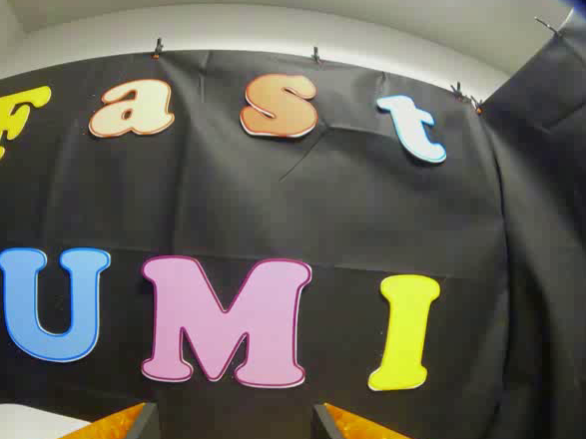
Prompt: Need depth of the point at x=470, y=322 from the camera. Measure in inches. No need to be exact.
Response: 30 inches.

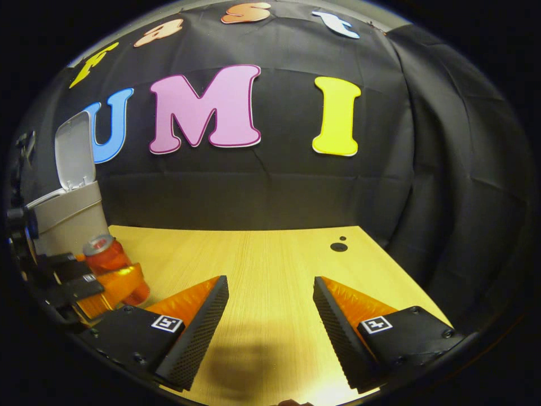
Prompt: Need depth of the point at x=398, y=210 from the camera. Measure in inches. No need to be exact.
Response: 28 inches.

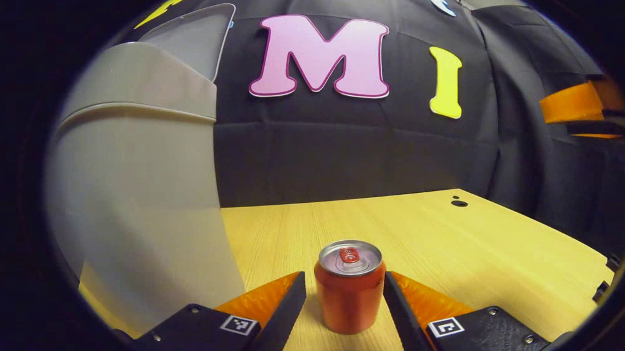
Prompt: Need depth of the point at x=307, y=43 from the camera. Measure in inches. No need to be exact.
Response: 16 inches.

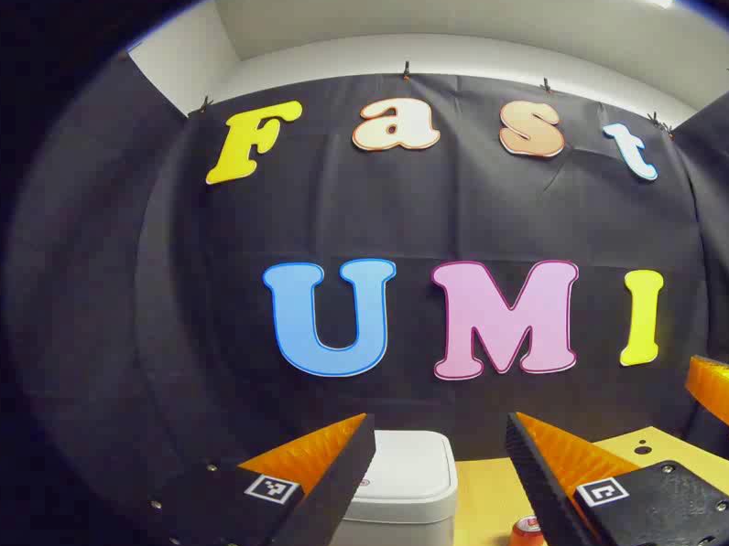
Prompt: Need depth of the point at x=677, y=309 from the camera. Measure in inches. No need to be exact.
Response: 19 inches.

